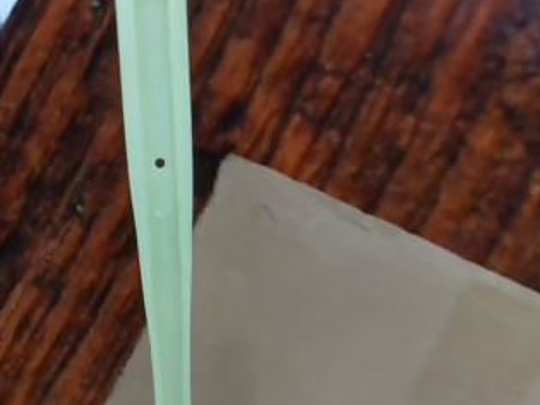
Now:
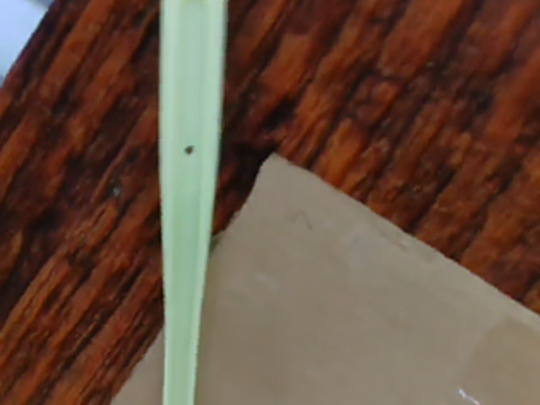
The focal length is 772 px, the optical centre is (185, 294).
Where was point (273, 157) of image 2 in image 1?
[230, 157]
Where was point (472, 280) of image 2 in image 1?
[436, 252]
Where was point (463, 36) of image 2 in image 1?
[397, 26]
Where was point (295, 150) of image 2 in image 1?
[251, 148]
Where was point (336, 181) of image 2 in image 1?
[294, 173]
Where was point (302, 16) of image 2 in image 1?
[244, 22]
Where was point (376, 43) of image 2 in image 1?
[316, 41]
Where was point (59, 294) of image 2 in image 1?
[30, 320]
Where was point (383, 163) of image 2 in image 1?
[335, 152]
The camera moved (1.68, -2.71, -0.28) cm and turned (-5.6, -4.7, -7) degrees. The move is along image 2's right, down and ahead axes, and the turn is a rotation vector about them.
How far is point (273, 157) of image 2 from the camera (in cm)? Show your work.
In image 1: (230, 157)
Lens distortion: small
With the camera's turn undone = (230, 157) rotated by (5.6, 4.7, 7) degrees = (317, 87)
Parallax in y = 87 - 157 = -70 px
Pixels from centre = 87 - 294 = -207 px
Depth = (focal length * move down - pixels from centre * move ahead) / parallax = (772 * (-2.71) - (-207) * (-0.28)) / (-70) = (-2092.12 - 57.96) / (-70) = -2150.08 / (-70) = 30.7 cm
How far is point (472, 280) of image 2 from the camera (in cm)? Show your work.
In image 1: (436, 252)
Lens distortion: small
With the camera's turn undone = (436, 252) rotated by (5.6, 4.7, 7) degrees = (519, 210)
Parallax in y = 210 - 280 = -70 px
Pixels from centre = 210 - 294 = -84 px
Depth = (focal length * move down - pixels from centre * move ahead) / parallax = (772 * (-2.71) - (-84) * (-0.28)) / (-70) = (-2092.12 - 23.52) / (-70) = -2115.64 / (-70) = 30.2 cm
